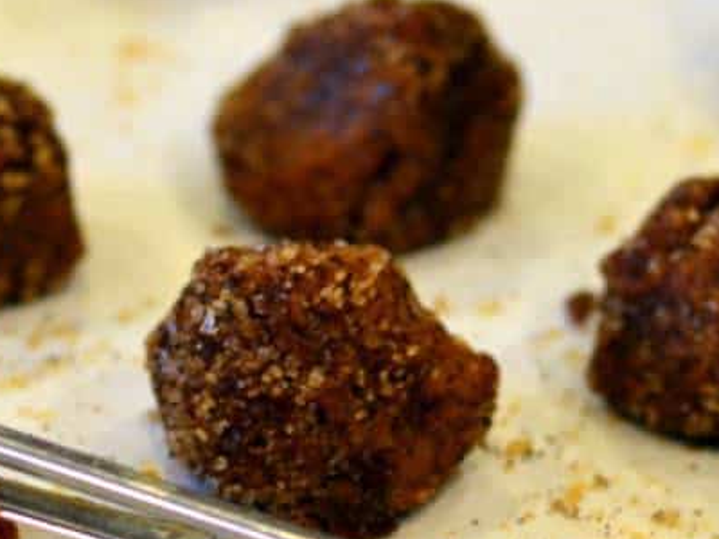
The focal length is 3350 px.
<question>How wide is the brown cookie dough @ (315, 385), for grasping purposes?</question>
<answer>3.8 centimetres</answer>
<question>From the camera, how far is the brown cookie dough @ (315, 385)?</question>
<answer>37.7 centimetres</answer>
